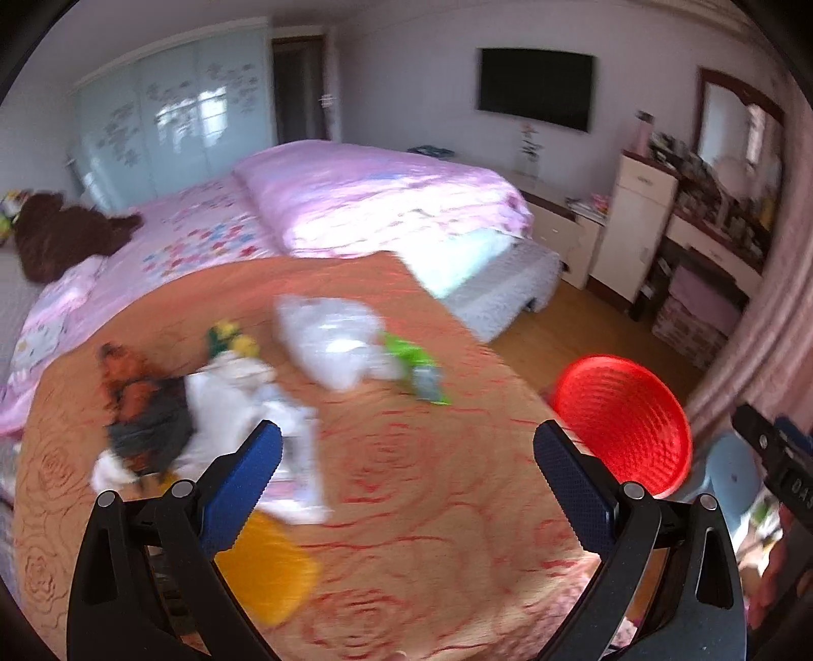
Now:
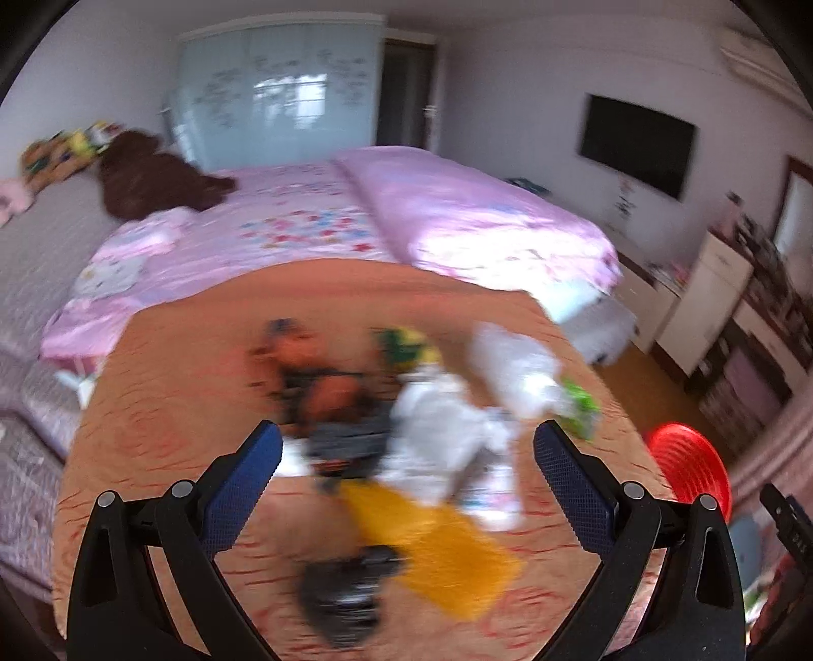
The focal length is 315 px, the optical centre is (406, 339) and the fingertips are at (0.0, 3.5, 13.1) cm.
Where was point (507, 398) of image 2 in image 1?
[314, 371]
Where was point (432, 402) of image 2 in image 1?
[207, 391]
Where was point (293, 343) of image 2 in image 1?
[115, 362]
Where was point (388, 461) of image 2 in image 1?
[186, 456]
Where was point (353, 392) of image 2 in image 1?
[144, 395]
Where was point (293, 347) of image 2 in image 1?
[115, 365]
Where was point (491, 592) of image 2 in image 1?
[291, 595]
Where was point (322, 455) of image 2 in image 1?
[122, 456]
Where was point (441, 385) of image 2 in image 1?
[229, 371]
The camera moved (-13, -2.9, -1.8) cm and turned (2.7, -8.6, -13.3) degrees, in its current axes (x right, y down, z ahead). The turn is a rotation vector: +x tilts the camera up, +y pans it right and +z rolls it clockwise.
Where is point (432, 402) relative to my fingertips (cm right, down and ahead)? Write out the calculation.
Match in image 1: (207, 391)
Lens distortion: too large to triangulate
Depth ≈ 21.3 cm
Right of the camera = (x − centre x) × depth ÷ focal length = (432 − 406) × 21.3 ÷ 315 = 1.8 cm
Down from the camera = (y − centre y) × depth ÷ focal length = (402 − 339) × 21.3 ÷ 315 = 4.3 cm
From the fingertips = (right, down, depth) − fingertips = (1.8, 4.3, 21.3) − (0.0, 3.5, 13.1) = (1.8, 0.8, 8.2) cm
Between the fingers? no
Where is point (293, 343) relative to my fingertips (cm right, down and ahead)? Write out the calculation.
Match in image 1: (115, 362)
Lens distortion: too large to triangulate
Depth ≈ 23.2 cm
Right of the camera ≈ -8.7 cm
Down from the camera ≈ 0.4 cm
From the fingertips = (right, down, depth) − fingertips = (-8.7, 0.4, 23.2) − (0.0, 3.5, 13.1) = (-8.7, -3.1, 10.1) cm
Between the fingers? no
